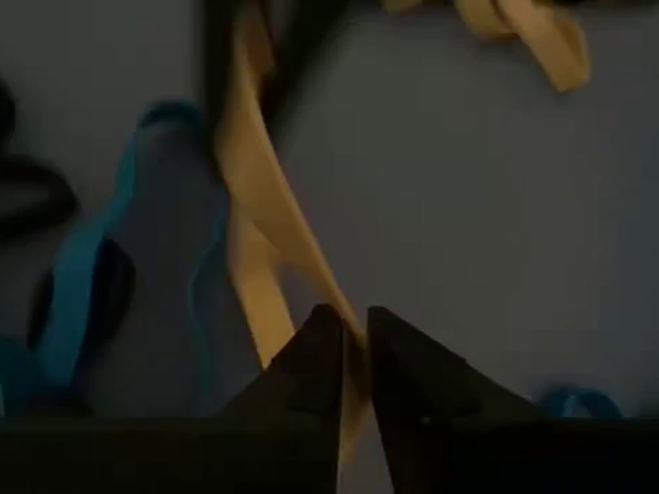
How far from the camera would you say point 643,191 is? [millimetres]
251 millimetres
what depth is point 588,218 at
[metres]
0.235 metres
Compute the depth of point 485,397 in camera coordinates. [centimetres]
6.3 centimetres
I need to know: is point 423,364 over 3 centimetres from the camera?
Yes
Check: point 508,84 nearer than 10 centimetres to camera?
No
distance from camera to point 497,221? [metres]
0.219 metres
